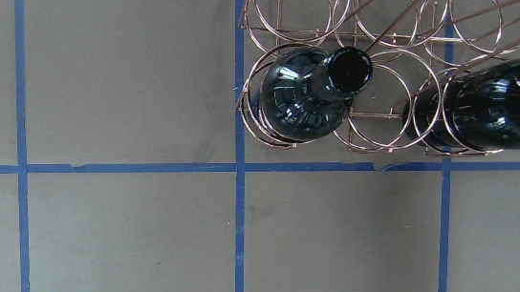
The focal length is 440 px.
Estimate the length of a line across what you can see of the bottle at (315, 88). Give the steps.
Real size ≈ 6.7 cm
Opposite edges: (274, 62), (348, 110)
Size in the image = √((348 − 274)² + (110 − 62)²) = 88 px
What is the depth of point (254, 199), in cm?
50.5
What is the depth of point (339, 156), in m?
0.504
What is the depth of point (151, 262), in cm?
50.8
